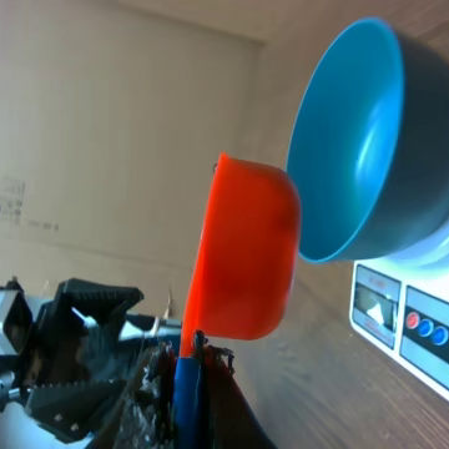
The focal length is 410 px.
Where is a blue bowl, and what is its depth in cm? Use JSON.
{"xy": [386, 82], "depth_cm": 31.5}
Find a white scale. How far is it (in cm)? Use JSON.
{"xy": [432, 292], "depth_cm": 27.5}
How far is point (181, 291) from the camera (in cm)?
114.0
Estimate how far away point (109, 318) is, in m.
0.43
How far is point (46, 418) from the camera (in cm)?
33.0
